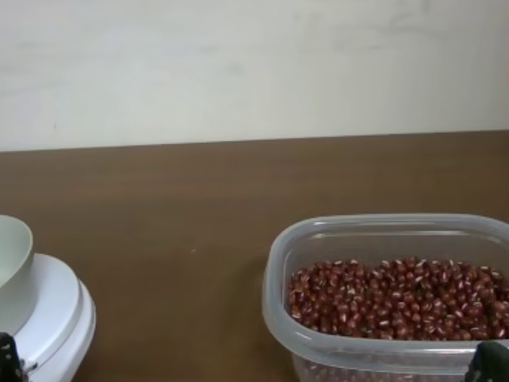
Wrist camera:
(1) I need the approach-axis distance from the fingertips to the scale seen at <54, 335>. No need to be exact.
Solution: 16 cm.
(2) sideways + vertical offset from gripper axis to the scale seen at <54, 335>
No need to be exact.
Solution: 12 cm left, 13 cm down.
